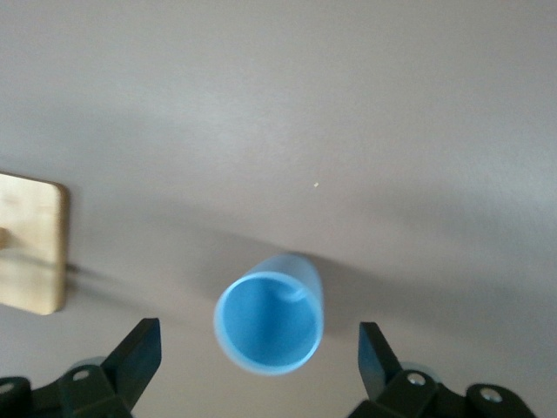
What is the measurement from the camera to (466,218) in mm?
309

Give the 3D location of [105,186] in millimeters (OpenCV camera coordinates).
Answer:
(-196, -29, 374)

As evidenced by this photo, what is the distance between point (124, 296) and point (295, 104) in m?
0.29

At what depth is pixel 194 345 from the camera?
1.254ft

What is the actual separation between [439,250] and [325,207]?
115mm

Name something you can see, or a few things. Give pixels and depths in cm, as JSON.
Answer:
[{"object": "cup", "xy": [271, 324], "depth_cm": 30.9}]

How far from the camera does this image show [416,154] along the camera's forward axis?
30.9 centimetres

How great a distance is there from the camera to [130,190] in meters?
0.37

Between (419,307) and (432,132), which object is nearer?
(432,132)

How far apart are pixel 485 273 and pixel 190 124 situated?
0.32 m

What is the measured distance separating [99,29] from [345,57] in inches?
10.13

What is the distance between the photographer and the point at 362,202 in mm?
324

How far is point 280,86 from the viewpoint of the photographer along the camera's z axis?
323 millimetres

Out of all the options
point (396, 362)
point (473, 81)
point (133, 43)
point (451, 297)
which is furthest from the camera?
point (133, 43)

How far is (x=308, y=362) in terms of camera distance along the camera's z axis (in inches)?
14.14

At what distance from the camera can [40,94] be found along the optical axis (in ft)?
1.22

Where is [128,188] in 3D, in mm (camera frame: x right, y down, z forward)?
(-168, -27, 369)
